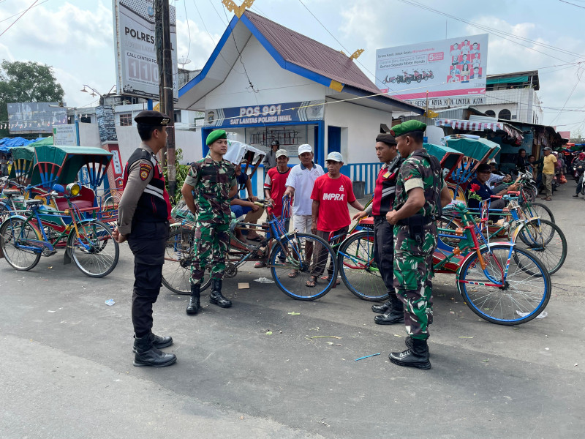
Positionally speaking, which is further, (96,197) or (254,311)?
(96,197)

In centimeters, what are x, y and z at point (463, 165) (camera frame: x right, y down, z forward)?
(340, -107, 811)

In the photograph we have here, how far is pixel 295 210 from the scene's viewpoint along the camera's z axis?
585cm

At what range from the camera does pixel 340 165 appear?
5.17 metres

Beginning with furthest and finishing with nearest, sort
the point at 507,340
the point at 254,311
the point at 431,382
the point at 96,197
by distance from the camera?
the point at 96,197
the point at 254,311
the point at 507,340
the point at 431,382

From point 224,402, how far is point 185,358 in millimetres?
768

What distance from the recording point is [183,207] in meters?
5.75

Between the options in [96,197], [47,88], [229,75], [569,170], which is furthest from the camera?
[47,88]

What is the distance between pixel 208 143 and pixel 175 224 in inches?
48.6

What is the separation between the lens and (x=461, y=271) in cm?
415

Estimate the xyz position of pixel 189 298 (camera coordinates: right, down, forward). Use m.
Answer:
(-1.25, 0.97, 4.98)

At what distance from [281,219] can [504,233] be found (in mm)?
3495

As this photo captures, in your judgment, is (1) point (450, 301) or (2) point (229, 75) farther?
(2) point (229, 75)

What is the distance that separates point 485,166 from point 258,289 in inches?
187

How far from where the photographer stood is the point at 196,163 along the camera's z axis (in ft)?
14.6

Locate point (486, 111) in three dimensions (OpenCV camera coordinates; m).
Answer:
(14.12, -7.84, 29.70)

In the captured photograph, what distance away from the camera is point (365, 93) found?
11.9 meters

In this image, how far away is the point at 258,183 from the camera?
13820 millimetres

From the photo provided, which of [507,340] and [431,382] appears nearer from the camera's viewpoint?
[431,382]

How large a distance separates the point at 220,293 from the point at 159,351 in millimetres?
1448

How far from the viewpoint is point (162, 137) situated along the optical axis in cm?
346

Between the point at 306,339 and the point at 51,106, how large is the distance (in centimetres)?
4122

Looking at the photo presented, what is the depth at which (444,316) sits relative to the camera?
433 centimetres
